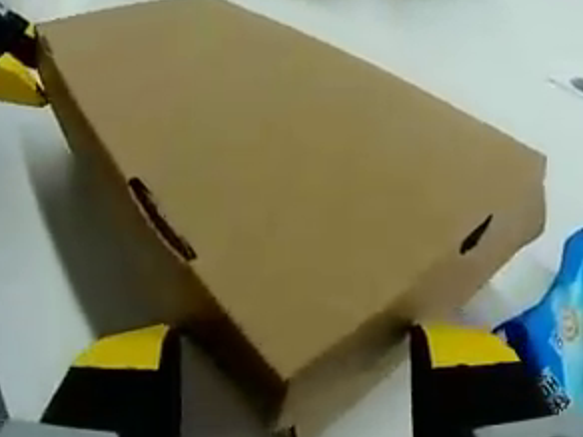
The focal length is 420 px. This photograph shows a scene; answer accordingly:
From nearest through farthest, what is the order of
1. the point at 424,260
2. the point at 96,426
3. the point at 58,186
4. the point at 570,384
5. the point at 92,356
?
1. the point at 96,426
2. the point at 92,356
3. the point at 424,260
4. the point at 570,384
5. the point at 58,186

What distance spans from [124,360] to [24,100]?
0.220 m

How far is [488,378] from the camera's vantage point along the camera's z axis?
0.272 feet

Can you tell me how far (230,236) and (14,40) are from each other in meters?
0.267

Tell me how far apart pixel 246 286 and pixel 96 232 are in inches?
7.18

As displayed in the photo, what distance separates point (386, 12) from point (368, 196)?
492 mm

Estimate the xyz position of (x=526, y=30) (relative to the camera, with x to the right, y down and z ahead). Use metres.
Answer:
(0.352, -0.264, 0.507)

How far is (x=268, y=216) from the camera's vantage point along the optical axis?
0.132m

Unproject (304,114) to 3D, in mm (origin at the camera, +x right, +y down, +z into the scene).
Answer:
(5, -43, 172)

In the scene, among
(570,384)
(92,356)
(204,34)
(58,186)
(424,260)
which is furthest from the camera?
(58,186)

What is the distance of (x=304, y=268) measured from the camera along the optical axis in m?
0.119

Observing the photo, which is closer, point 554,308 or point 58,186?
point 554,308

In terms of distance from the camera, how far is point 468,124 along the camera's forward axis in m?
0.166

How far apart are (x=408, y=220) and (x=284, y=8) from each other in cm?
50.2

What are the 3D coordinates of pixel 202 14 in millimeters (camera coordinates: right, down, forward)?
(-63, -140, 263)

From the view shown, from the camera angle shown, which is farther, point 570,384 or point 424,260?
point 570,384

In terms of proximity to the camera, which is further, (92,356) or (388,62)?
(388,62)

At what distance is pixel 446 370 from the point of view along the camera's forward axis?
89mm

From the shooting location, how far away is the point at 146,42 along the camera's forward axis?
222 mm

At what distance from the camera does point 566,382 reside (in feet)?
0.479

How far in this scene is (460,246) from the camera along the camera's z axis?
125 mm

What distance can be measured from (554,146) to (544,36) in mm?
302

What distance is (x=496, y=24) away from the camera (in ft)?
1.697
